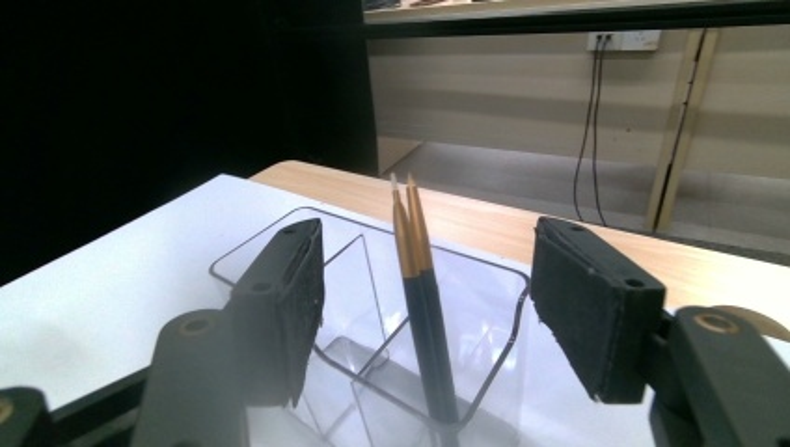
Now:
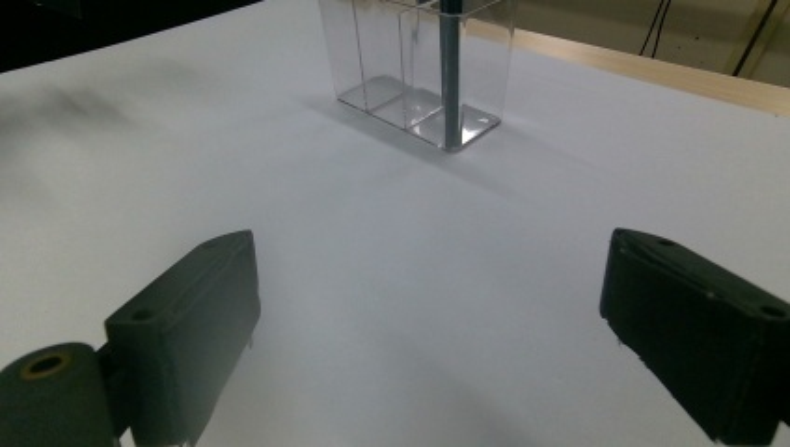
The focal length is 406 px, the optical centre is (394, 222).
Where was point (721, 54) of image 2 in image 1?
[653, 145]
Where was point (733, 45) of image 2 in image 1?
[662, 135]
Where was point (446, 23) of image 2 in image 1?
[437, 430]
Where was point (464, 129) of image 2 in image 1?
out of view
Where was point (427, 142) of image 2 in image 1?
out of view
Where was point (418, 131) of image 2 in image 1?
out of view
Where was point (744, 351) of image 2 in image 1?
on the gripper
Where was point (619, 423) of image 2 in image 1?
out of view
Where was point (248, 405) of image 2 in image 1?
out of view
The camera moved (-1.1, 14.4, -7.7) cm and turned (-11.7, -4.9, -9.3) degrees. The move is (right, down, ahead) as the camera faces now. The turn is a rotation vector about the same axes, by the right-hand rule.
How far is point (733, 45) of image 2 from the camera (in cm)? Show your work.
Same point in image 1: (662, 135)
Lens distortion: small
Corrected for the turn = (662, 135) rotated by (11.7, 4.9, 9.3) degrees = (753, 89)
Shift in y = 89 - 45 = 44 px
Pixels from centre = 89 - 222 = -133 px
Depth = (focal length × move down - pixels from centre × move ahead) / shift = (406 × 14.4 - (-133) × (-7.7)) / 44 = (5846.4 - 1024.1) / 44 = 4822.3 / 44 = 109.6 cm
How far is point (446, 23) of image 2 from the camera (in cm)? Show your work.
Same point in image 1: (437, 430)
Lens distortion: small
Corrected for the turn = (437, 430) rotated by (11.7, 4.9, 9.3) degrees = (442, 342)
Shift in y = 342 - 23 = 319 px
Pixels from centre = 342 - 222 = 120 px
Depth = (focal length × move down - pixels from centre × move ahead) / shift = (406 × 14.4 - 120 × (-7.7)) / 319 = (5846.4 - (-924)) / 319 = 6770.4 / 319 = 21.2 cm
